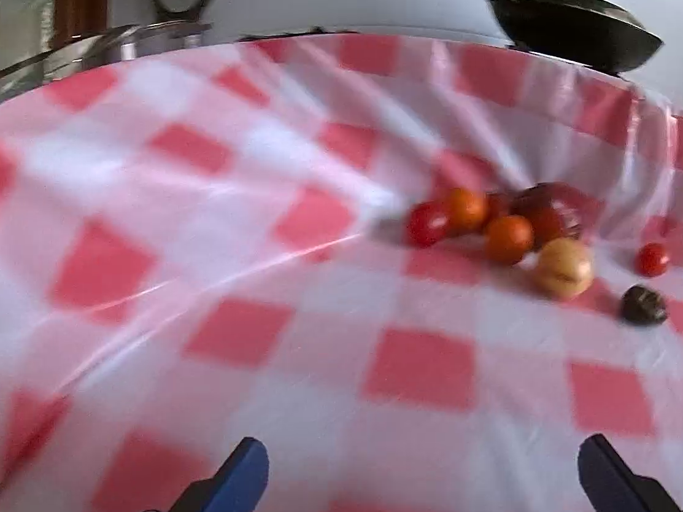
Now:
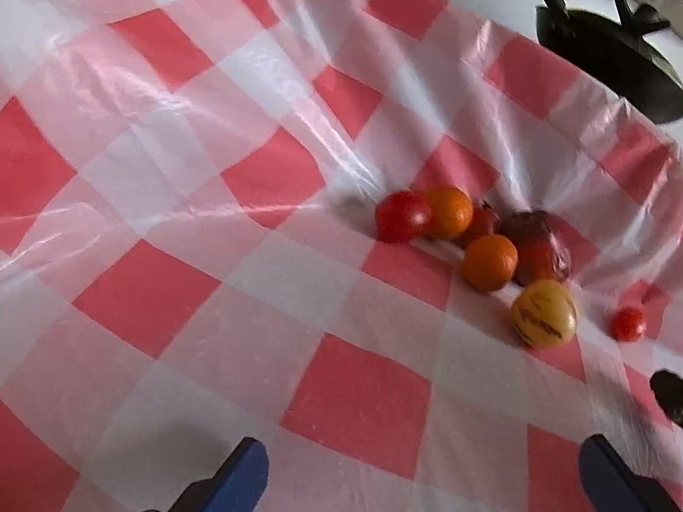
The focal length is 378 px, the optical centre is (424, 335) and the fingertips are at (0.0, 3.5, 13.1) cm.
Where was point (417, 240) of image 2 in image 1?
[444, 239]
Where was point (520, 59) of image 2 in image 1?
[477, 64]
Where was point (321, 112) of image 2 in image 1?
[334, 161]
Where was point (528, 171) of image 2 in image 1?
[520, 154]
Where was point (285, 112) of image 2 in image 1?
[305, 170]
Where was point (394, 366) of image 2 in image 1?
[442, 338]
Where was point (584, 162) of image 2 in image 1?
[562, 130]
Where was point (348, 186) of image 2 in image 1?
[377, 213]
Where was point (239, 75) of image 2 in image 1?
[257, 152]
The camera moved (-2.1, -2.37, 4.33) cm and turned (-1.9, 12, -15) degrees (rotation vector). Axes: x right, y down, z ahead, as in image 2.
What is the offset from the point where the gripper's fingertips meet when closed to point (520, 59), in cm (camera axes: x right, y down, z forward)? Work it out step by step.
Match in image 1: (477, 64)
Lens distortion: too large to triangulate
Depth by eye ≈ 21.7 cm
Right of the camera ≈ 7.1 cm
Down from the camera ≈ -20.2 cm
From the fingertips = (right, down, depth) − fingertips = (7.1, -20.2, 21.7) − (0.0, 3.5, 13.1) = (7.1, -23.7, 8.6) cm
Between the fingers? no
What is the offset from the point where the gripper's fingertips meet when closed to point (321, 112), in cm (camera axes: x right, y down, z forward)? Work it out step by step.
Match in image 1: (334, 161)
Lens distortion: too large to triangulate
Depth by eye ≈ 21.8 cm
Right of the camera ≈ -6.9 cm
Down from the camera ≈ -15.2 cm
From the fingertips = (right, down, depth) − fingertips = (-6.9, -15.2, 21.8) − (0.0, 3.5, 13.1) = (-6.9, -18.7, 8.7) cm
Between the fingers? no
